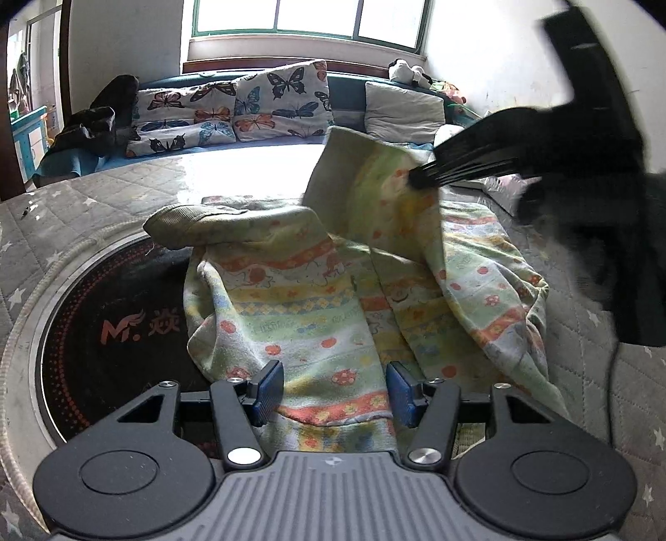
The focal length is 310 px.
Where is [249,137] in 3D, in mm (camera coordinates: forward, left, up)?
(1469, 458, 829)

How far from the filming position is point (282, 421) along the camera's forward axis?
0.144 m

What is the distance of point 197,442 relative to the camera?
0.137 metres

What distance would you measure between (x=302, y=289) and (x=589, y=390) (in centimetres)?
25.4

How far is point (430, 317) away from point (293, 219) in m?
0.130

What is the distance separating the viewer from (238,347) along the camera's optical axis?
16.5 cm

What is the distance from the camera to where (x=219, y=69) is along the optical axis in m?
1.615

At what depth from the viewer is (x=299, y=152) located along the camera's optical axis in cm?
44.8

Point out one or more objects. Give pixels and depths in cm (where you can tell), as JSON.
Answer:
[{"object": "window", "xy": [309, 16]}, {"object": "patterned garment", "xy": [299, 307], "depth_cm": 21.4}, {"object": "round black cooktop", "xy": [113, 329], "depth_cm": 18.2}, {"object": "quilted table cover", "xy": [83, 195], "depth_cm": 30.8}]

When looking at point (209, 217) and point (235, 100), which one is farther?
point (235, 100)

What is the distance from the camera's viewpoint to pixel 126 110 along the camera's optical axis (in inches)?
46.78

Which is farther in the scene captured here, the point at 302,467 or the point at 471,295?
the point at 471,295

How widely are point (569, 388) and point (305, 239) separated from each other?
0.248 metres

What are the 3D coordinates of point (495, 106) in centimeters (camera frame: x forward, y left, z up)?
(175.1, -117.4, 136.8)

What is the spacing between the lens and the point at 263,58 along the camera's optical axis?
1.694 metres

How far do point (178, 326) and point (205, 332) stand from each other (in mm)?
31

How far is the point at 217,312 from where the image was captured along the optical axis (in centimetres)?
17.9

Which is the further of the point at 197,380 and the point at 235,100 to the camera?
the point at 235,100
